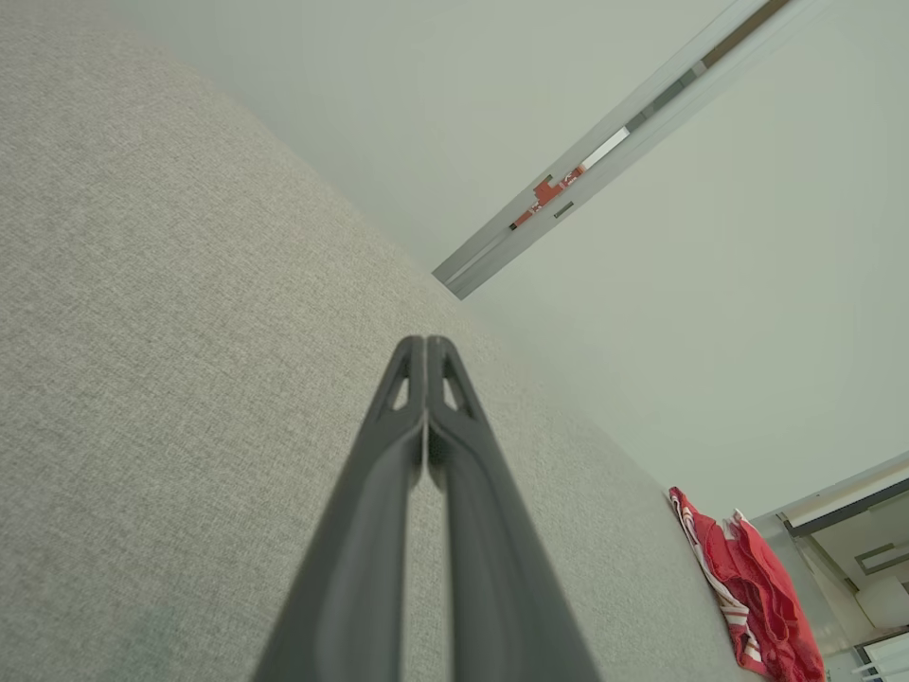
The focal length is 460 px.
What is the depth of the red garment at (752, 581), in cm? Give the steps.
Actual size ≈ 8.0 cm
Opposite edges: (718, 596), (784, 568)
Size in pixels = √((784 − 718)² + (596 − 568)²) = 72 px
Distance from the camera = focal length × actual size / size in pixels = 460 × 8.0 / 72 = 51.1 cm
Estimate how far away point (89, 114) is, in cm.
27.1
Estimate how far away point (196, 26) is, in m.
0.67
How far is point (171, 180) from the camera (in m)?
0.28
